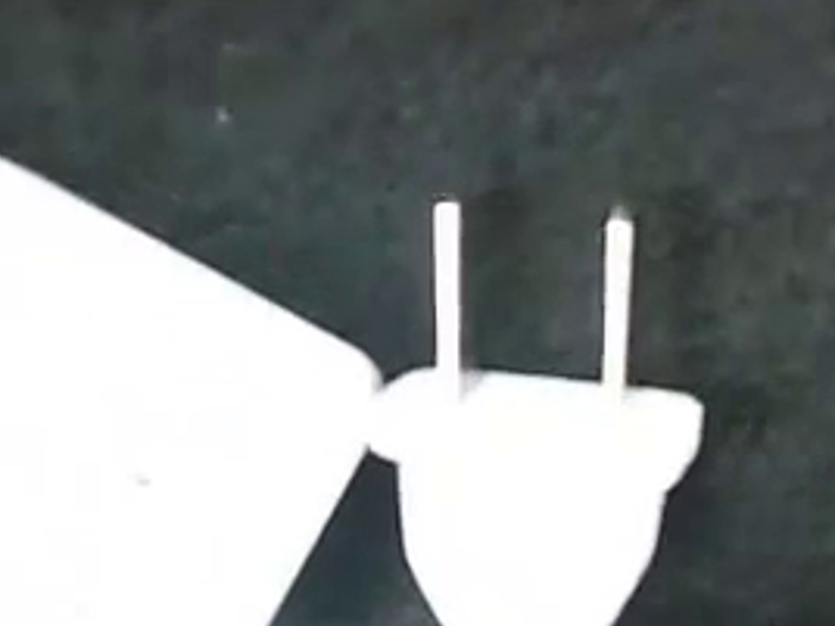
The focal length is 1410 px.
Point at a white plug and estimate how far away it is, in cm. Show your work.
Position in the image: (537, 474)
Edge pixels: (399, 476), (653, 551)
Size in pixels = √((653 - 399)² + (551 - 476)²) = 265 px
Real size ≈ 2.1 cm
Distance = focal length · real size / size in pixels = 1410 · 2.1 / 265 = 11.2 cm
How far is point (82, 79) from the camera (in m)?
0.104
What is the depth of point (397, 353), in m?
0.113
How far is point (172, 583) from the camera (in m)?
0.098
